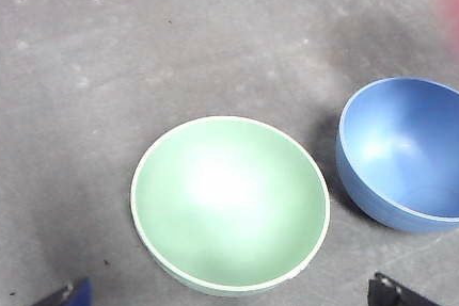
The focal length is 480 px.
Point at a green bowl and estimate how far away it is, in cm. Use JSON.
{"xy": [230, 204], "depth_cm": 43.3}
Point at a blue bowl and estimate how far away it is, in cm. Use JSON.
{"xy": [427, 157], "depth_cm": 47.0}
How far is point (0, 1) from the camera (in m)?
0.552
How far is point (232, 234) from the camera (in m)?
0.418
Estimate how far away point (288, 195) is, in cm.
40.7
